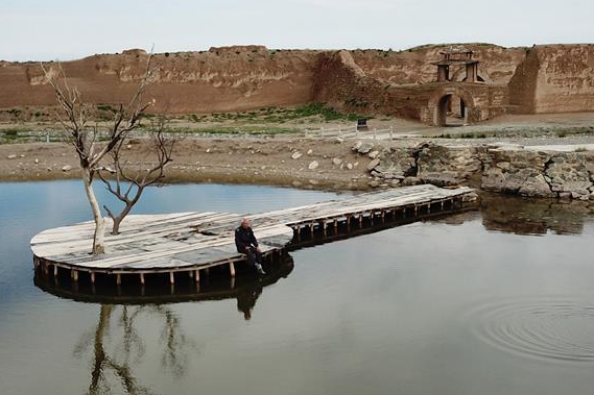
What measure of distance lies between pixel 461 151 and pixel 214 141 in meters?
13.1

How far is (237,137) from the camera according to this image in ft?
131

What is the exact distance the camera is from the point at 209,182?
30.9 m

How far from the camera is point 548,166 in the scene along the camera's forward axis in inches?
1052

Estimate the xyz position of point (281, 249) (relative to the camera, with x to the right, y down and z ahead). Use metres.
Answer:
(-0.37, 1.24, 17.72)

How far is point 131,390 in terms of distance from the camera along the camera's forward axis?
1111cm

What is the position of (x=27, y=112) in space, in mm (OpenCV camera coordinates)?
(-21044, -6683, 59476)

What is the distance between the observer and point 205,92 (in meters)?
64.7

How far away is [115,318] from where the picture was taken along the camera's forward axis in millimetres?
14263

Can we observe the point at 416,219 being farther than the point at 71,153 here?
No

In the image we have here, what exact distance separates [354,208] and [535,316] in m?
9.32

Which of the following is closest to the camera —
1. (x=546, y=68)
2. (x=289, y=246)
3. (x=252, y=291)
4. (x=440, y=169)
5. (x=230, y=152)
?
(x=252, y=291)

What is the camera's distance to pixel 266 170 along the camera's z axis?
108 feet

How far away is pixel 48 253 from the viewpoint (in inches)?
652

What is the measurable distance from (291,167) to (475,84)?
16.7 metres

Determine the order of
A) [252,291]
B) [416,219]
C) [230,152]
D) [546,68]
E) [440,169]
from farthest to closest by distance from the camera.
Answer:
1. [546,68]
2. [230,152]
3. [440,169]
4. [416,219]
5. [252,291]

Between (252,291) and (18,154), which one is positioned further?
(18,154)

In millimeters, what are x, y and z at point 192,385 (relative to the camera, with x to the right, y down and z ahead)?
(-1548, 2794, 11080)

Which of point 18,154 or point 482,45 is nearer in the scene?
point 18,154

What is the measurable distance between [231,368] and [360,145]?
71.9ft

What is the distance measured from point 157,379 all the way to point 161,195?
16399 mm

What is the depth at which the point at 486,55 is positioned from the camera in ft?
215

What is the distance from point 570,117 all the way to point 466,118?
6249mm
